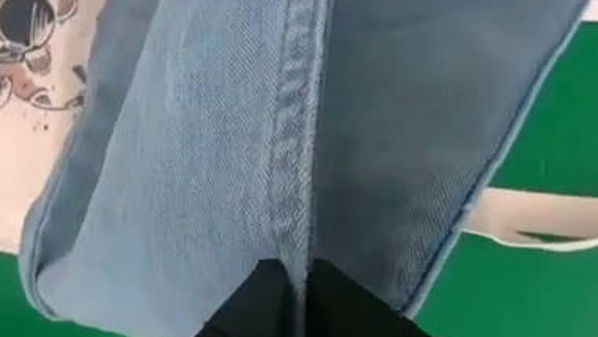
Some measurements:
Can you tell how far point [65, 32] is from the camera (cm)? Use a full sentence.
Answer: The camera's distance to point [65, 32] comes out to 31.5cm.
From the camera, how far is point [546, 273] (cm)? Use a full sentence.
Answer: From where the picture was taken, point [546, 273] is about 33.5cm away.
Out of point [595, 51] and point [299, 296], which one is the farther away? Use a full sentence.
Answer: Checking point [595, 51] against point [299, 296], the farther from the camera turns out to be point [595, 51].
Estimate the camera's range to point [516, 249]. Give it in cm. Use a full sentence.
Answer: The scene depth at point [516, 249] is 33.3cm.
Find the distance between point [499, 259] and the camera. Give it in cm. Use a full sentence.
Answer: As far as I can tell, point [499, 259] is 33.3cm from the camera.
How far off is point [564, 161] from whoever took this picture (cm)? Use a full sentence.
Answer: From the lens, point [564, 161] is about 33.2cm away.
